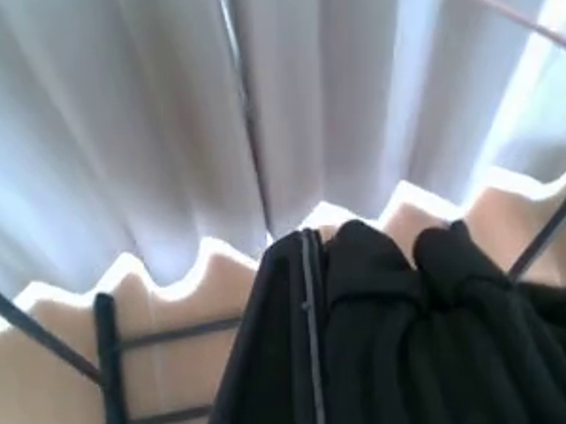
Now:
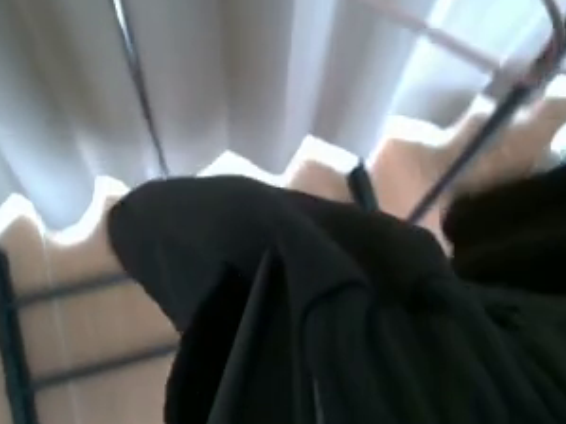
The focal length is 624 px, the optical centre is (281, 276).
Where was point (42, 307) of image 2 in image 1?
[144, 351]
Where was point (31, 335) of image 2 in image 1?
[132, 378]
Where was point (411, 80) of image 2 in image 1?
[509, 129]
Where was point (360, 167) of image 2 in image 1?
[458, 218]
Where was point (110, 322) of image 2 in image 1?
[208, 372]
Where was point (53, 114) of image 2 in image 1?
[169, 174]
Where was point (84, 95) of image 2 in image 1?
[195, 150]
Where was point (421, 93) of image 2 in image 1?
[520, 146]
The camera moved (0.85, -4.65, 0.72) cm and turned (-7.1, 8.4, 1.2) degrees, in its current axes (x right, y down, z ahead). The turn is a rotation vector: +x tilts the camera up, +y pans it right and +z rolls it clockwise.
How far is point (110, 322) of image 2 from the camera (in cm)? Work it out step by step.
In image 1: (208, 372)
Lens distortion: small
Without the rotation = (208, 372) rotated by (7.1, -8.4, -1.2) degrees = (116, 298)
Parallax in y = 298 - 322 = -24 px
Pixels from centre = 298 - 276 = 22 px
Depth = (focal length × move down - pixels from centre × move ahead) / parallax = (624 × (-4.65) - 22 × 0.72) / (-24) = (-2901.6 - 15.84) / (-24) = -2917.44 / (-24) = 121.6 cm
